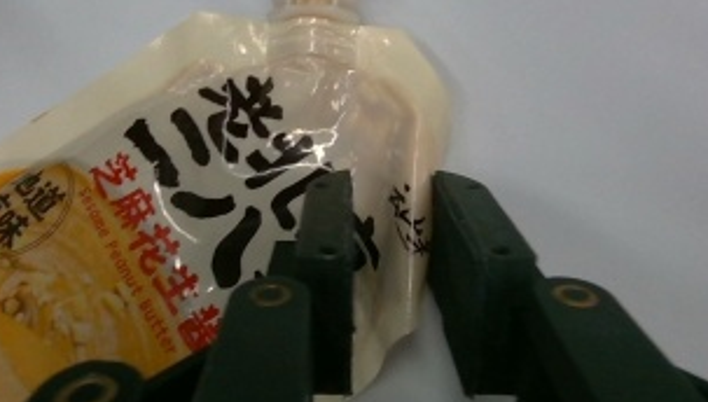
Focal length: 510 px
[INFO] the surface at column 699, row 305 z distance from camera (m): 0.104
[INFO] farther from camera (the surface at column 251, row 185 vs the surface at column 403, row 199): surface at column 251, row 185
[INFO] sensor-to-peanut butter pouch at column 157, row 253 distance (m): 0.101
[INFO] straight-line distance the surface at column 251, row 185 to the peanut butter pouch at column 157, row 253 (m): 0.024
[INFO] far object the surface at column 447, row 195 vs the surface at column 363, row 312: surface at column 363, row 312
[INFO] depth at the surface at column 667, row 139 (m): 0.114
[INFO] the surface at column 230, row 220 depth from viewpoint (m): 0.106
